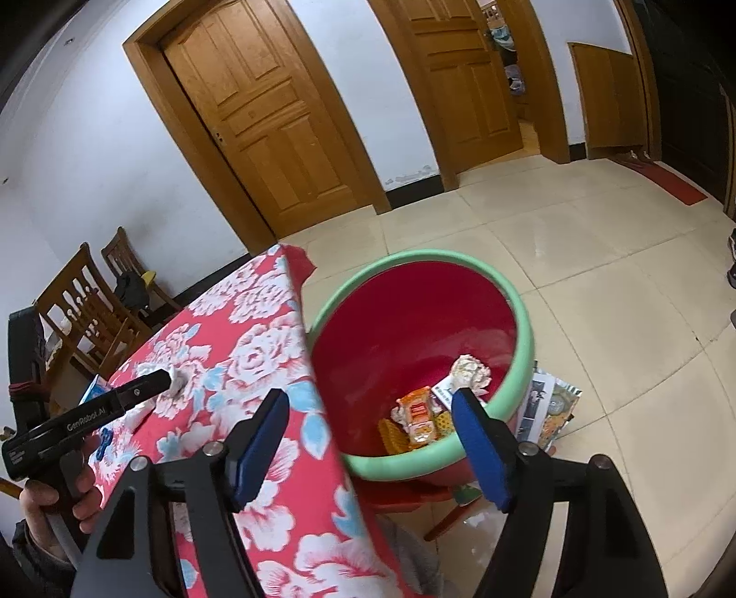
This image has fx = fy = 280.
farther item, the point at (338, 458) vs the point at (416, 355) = point at (416, 355)
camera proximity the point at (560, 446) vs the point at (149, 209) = point at (560, 446)
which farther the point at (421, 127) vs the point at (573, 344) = point at (421, 127)
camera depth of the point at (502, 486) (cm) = 6.2
